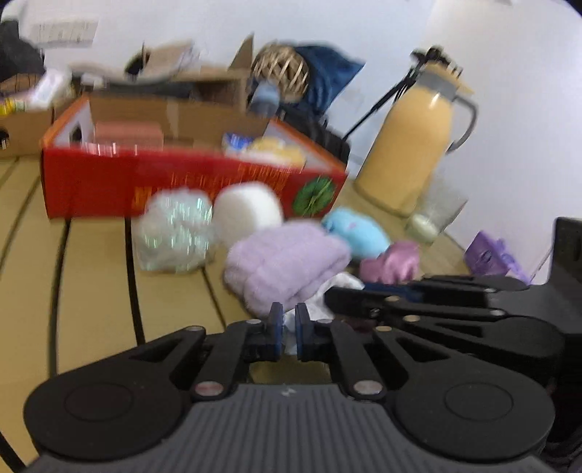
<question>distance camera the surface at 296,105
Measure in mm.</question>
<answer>About 822 mm</answer>
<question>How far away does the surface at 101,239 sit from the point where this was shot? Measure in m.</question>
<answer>About 0.184 m</answer>
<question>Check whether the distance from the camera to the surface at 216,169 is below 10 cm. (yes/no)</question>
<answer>No</answer>
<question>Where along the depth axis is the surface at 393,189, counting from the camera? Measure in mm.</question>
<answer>About 482 mm</answer>
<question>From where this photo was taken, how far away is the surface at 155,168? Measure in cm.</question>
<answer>About 19.9 cm</answer>
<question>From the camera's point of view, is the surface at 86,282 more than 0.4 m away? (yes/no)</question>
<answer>No</answer>
